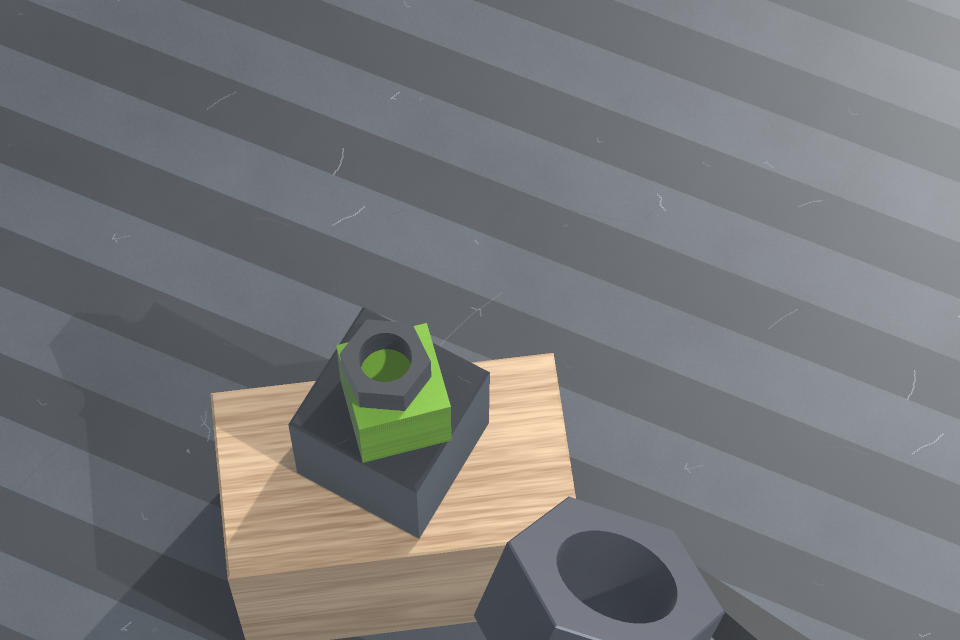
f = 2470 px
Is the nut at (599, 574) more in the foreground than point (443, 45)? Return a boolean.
true

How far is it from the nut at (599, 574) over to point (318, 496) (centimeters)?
26.1 centimeters

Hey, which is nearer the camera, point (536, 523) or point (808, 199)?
point (536, 523)

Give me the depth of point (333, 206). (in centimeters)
77.1 centimeters

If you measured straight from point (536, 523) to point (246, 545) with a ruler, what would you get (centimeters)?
26.8 centimeters

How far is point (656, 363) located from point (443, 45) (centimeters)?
12.8 centimeters

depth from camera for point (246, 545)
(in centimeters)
65.4 centimeters

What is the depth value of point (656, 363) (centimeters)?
75.0 centimeters

